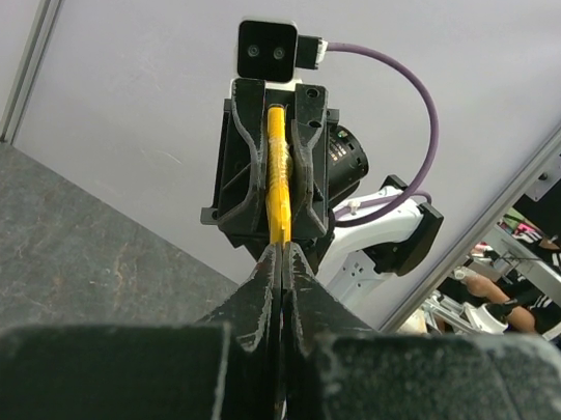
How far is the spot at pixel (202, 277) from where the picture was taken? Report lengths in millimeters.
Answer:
About 917 mm.
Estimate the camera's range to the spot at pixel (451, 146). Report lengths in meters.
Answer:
About 0.832 m.
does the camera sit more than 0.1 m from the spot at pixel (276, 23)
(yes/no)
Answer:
Yes.
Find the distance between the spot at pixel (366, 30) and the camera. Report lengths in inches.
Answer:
About 30.4 in.
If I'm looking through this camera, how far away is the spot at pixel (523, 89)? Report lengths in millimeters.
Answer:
About 773 mm.
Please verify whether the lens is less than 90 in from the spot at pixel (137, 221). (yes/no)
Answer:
Yes.
